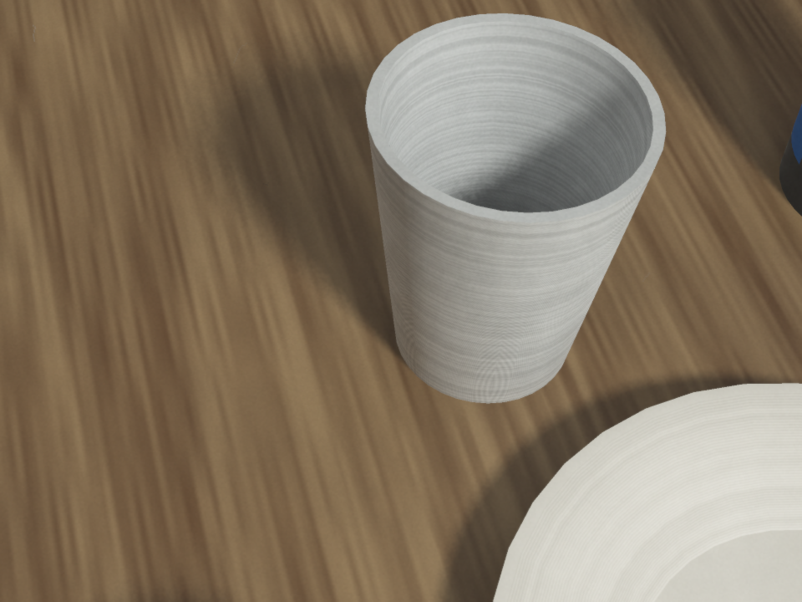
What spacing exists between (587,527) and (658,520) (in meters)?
0.020

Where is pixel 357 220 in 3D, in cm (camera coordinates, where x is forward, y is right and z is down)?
(41.7, -1.3, -2.5)

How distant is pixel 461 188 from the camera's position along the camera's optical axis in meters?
0.382

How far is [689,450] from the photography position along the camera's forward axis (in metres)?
0.353

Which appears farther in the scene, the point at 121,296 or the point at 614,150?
the point at 121,296

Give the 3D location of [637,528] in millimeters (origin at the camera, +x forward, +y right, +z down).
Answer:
(342, 59, 57)

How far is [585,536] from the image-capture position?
0.336 meters

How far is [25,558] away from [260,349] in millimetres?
86

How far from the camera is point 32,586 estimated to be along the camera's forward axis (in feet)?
1.102

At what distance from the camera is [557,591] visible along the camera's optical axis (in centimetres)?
32.6

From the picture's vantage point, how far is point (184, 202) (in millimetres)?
418

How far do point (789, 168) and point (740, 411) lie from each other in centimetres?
10.3

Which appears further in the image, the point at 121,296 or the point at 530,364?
the point at 121,296

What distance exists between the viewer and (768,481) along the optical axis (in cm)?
35.4

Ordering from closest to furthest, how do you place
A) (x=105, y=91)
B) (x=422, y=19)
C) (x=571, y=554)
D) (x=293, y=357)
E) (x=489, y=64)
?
(x=571, y=554)
(x=489, y=64)
(x=293, y=357)
(x=105, y=91)
(x=422, y=19)

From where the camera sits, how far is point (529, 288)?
1.073 feet

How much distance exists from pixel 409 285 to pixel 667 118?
0.485 feet
